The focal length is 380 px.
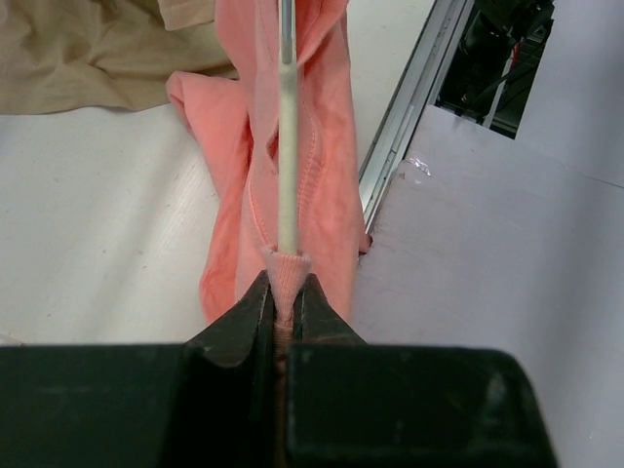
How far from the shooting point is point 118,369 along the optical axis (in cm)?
3.4

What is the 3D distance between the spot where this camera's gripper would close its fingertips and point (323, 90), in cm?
8.7

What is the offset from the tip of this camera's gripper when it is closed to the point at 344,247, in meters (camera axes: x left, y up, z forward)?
(-0.024, 0.012, 0.027)

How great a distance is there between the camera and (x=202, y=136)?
0.452 meters

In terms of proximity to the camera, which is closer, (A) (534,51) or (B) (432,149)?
(B) (432,149)

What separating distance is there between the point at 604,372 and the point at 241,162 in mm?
486

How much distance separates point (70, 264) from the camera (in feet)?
1.515

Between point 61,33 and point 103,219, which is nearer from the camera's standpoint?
point 103,219

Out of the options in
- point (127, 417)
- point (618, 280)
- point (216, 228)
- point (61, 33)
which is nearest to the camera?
point (127, 417)

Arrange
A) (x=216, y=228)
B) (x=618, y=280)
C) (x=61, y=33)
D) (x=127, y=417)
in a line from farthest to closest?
(x=61, y=33)
(x=618, y=280)
(x=216, y=228)
(x=127, y=417)

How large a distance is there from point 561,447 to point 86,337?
55.2 centimetres

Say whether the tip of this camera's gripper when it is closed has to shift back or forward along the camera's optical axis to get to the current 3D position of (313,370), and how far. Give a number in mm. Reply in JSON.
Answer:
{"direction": "back", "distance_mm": 114}

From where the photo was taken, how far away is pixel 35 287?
0.455m

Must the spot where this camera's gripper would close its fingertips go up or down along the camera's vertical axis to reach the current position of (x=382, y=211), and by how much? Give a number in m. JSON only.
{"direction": "up", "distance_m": 0.050}

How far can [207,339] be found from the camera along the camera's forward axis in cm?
8.3

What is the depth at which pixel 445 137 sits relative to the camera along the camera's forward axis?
0.502 m

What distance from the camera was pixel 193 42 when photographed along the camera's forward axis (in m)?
0.529

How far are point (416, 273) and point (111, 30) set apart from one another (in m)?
0.511

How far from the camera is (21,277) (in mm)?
458

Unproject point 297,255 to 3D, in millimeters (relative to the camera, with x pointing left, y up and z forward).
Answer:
(2, -6, 125)

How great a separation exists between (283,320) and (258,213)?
0.048 meters

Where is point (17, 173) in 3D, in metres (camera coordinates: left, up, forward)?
(0.372, 0.084, 0.489)

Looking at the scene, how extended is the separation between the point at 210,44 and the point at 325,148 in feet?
1.464

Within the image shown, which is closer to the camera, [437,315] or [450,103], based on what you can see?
[437,315]

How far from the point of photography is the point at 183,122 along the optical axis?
1.656 ft

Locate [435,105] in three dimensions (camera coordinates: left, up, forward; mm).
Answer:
(-178, 180, 520)

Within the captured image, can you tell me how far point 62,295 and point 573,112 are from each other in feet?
2.304
